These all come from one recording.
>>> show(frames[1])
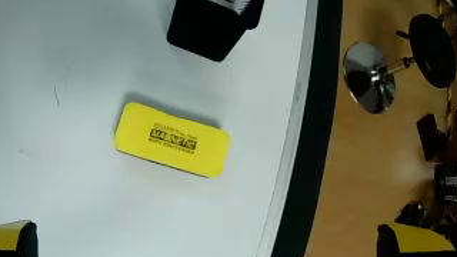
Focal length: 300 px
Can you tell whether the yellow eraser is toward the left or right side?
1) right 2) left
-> 2
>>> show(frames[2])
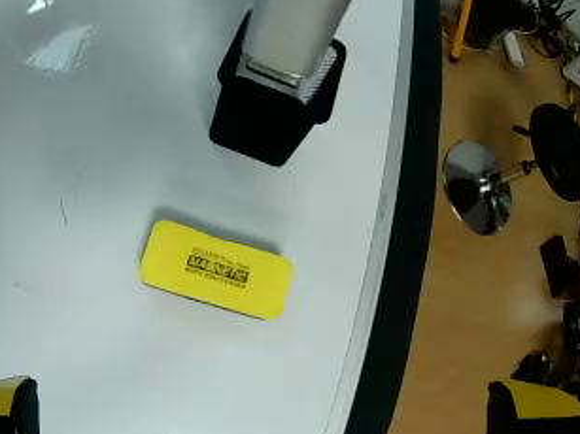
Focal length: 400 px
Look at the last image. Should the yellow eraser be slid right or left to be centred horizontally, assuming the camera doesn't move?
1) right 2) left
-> 1
